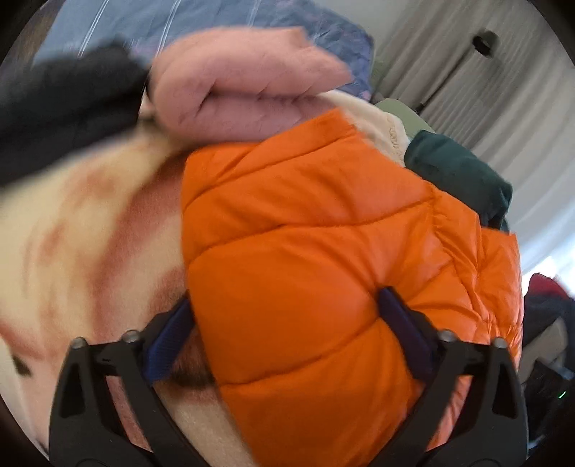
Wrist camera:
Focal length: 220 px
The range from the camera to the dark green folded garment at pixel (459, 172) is 30 centimeters.
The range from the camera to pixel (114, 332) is 7 centimeters.
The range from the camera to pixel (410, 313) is 8 centimeters.
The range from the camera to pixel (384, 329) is 9 centimeters.
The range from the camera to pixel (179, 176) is 14 centimeters.
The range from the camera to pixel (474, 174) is 27 centimeters.
